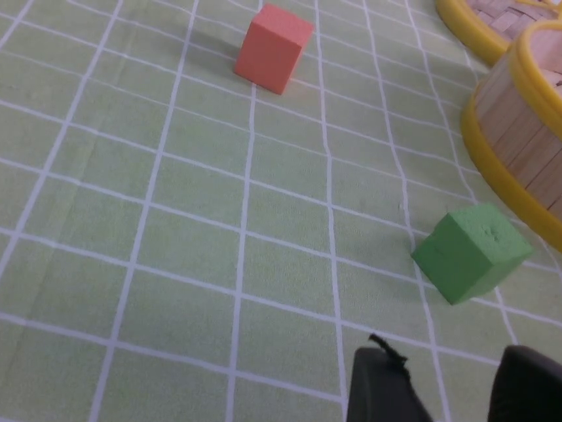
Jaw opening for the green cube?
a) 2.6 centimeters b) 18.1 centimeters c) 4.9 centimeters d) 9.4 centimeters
c)
